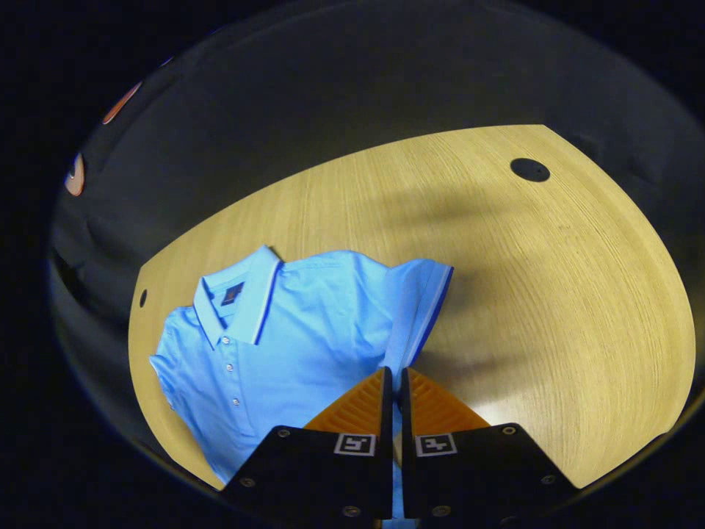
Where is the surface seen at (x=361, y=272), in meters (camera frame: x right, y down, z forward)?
(0.008, 0.008, 0.209)

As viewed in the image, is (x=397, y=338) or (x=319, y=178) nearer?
(x=397, y=338)

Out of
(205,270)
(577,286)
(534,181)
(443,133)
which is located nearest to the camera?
(577,286)

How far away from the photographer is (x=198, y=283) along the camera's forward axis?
29.0 centimetres

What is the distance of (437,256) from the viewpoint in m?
0.196

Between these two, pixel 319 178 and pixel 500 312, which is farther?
pixel 319 178

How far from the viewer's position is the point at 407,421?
0.074m

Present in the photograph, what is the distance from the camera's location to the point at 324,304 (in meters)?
0.204

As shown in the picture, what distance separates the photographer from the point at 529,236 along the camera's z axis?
16.9 cm

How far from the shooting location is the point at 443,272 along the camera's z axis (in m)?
0.142

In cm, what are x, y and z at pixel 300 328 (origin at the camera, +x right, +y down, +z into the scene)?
(-4.8, 6.3, 20.2)

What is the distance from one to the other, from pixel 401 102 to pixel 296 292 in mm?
283

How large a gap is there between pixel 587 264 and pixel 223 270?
16.45 inches

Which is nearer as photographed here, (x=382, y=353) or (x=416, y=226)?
(x=382, y=353)

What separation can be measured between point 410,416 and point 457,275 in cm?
13.8

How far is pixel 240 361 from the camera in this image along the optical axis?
0.697ft

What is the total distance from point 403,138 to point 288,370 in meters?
0.361

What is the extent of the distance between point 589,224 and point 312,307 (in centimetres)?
29.7

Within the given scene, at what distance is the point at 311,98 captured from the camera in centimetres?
21.4

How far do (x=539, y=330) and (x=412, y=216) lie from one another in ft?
0.554

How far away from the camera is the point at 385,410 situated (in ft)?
0.279

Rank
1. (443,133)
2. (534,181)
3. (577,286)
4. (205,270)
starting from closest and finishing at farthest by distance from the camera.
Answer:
1. (577,286)
2. (534,181)
3. (443,133)
4. (205,270)

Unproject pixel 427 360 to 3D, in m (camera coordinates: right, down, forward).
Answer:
(0.054, 0.082, 0.157)
